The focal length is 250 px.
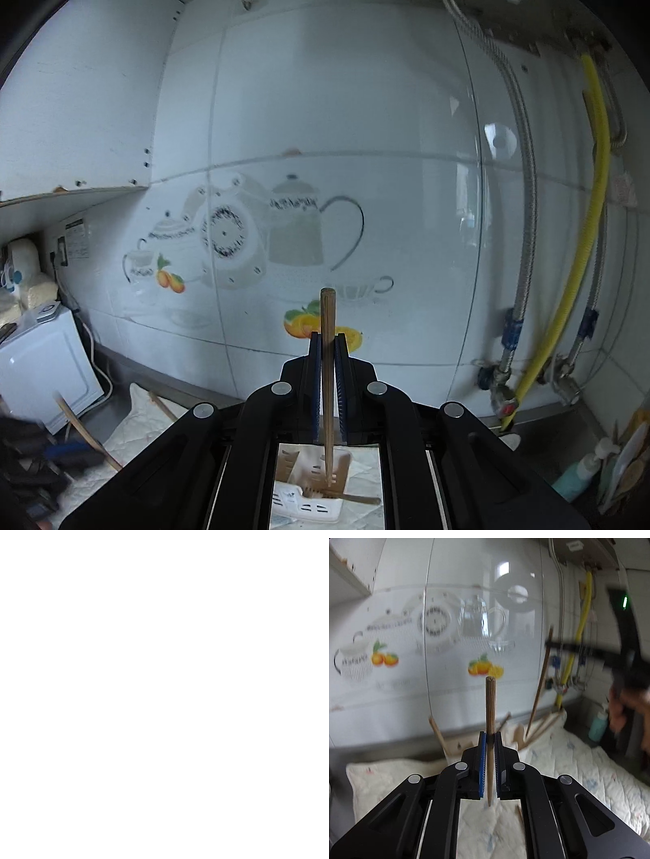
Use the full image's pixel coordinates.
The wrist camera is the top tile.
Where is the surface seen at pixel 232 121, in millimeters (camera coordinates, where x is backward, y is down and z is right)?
(-254, -196, -115)

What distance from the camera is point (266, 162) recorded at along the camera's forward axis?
26.2 cm

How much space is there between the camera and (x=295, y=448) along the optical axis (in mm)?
267

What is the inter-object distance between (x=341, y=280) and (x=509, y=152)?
25.5 centimetres

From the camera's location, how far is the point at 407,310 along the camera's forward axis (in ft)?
0.906

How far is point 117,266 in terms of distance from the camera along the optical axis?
1.184ft

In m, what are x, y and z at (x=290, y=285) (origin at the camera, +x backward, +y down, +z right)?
(-0.296, 0.010, -0.041)

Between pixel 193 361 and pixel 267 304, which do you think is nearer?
pixel 267 304

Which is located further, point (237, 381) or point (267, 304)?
point (237, 381)

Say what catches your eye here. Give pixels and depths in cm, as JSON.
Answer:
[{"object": "utensil holder", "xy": [313, 485], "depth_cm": 23.8}]

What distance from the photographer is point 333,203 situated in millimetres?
261

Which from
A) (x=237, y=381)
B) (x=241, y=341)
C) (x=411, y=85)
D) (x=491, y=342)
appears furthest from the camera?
(x=237, y=381)

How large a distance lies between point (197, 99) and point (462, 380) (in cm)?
53.8

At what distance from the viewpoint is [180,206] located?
0.979ft

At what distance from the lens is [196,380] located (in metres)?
0.387

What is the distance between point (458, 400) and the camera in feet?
0.967

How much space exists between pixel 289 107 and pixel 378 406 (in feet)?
0.970

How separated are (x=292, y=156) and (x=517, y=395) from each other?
45.1 cm
